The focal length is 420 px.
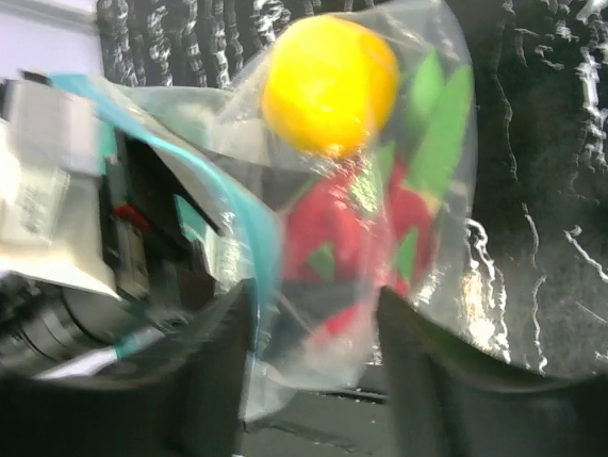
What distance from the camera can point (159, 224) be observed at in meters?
0.20

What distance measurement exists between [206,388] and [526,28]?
37.2cm

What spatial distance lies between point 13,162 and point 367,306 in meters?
0.16

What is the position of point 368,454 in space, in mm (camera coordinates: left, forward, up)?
(-74, 466, -258)

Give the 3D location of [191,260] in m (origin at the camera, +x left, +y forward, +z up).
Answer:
(0.058, 0.218, -0.017)

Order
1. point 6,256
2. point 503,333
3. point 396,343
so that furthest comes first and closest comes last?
point 503,333 → point 6,256 → point 396,343

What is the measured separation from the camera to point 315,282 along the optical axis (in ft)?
0.71

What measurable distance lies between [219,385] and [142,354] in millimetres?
19

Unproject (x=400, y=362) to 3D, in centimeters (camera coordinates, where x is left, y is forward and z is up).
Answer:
(-2.4, 10.0, -3.3)

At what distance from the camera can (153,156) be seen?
0.22 metres

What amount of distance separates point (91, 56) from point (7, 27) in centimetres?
14.6

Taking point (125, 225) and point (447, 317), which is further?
point (447, 317)

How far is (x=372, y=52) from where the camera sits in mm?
218

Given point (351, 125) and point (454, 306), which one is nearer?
point (351, 125)

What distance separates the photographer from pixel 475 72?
36.1 centimetres

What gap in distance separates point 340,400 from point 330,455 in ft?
0.26

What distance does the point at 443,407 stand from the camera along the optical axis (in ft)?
0.22

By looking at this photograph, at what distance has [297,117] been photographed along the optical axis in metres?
0.22

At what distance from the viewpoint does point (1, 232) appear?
0.14 m

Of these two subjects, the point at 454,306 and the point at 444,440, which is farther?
the point at 454,306

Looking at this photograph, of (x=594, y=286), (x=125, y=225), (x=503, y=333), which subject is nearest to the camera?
(x=125, y=225)

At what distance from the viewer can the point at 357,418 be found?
0.47 m

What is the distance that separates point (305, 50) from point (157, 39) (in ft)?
2.02
